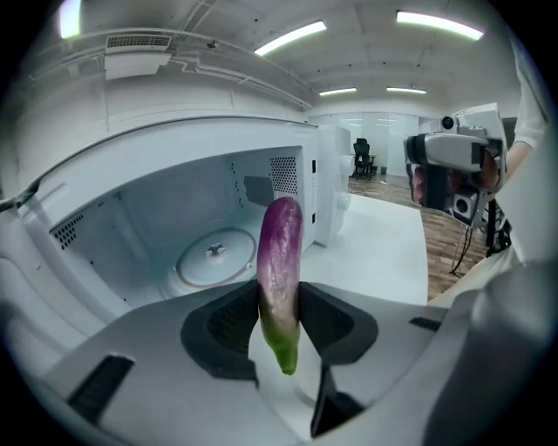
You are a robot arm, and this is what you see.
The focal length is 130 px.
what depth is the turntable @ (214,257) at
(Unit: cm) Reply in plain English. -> Estimated at 24.6 centimeters.
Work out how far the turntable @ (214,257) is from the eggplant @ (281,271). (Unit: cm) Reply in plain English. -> Straight line: 21.0 centimeters.
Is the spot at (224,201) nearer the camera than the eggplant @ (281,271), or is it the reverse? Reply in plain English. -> Looks like the eggplant @ (281,271).
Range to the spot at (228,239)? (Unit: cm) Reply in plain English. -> Roughly 29.2 centimeters.
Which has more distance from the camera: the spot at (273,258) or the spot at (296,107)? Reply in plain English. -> The more distant is the spot at (296,107).
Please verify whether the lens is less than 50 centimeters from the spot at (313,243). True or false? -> True.
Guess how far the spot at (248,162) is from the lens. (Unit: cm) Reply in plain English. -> The spot at (248,162) sits about 28.7 centimeters away.
